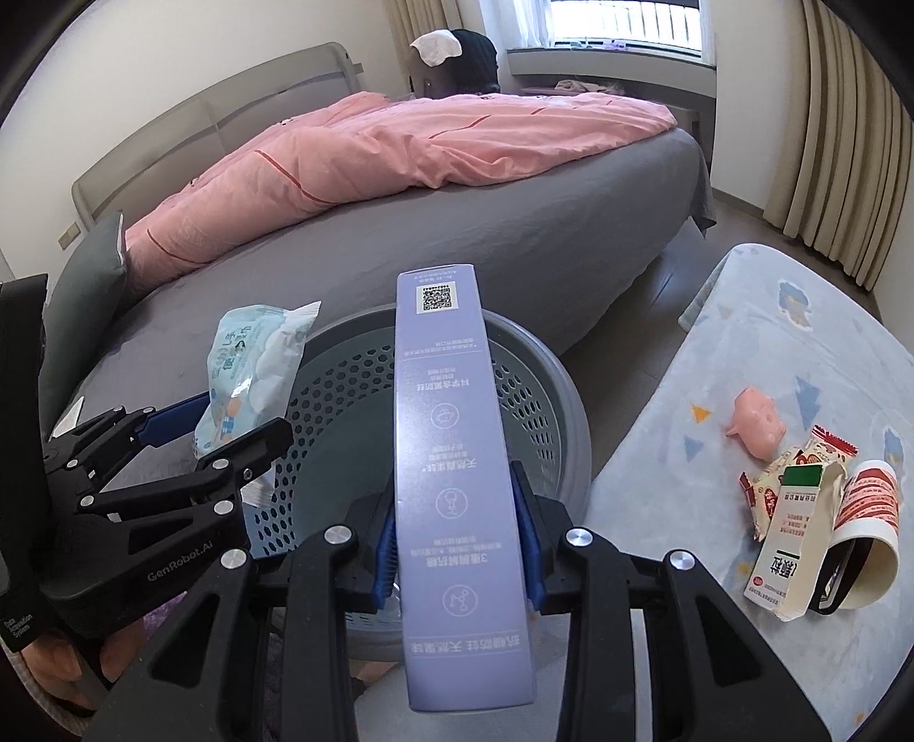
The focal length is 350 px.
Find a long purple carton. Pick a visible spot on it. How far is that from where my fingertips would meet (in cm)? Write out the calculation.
Where the fingertips would meet: at (460, 478), depth ≈ 12.9 cm
Long purple carton: at (461, 570), depth ≈ 7.8 cm
Forward = object depth - fingertip depth = 7.8 - 12.9 = -5.1 cm
Right of the fingertips ≈ 0.0 cm
Down from the fingertips ≈ 1.0 cm
Distance = sqrt(forward^2 + right^2 + down^2) = sqrt((-5.1)^2 + 0.0^2 + 1.0^2) = 5.2 cm
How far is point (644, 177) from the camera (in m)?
0.510
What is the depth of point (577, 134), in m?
0.469
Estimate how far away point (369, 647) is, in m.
0.130
